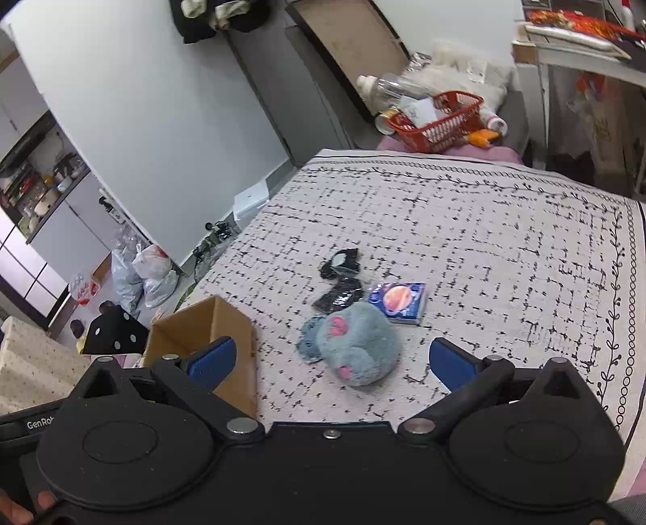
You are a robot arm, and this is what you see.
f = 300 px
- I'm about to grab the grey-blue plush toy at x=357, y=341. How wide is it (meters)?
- 0.077 m
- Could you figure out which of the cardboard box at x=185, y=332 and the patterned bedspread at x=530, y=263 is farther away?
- The cardboard box
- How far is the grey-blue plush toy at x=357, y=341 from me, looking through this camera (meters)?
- 0.284 m
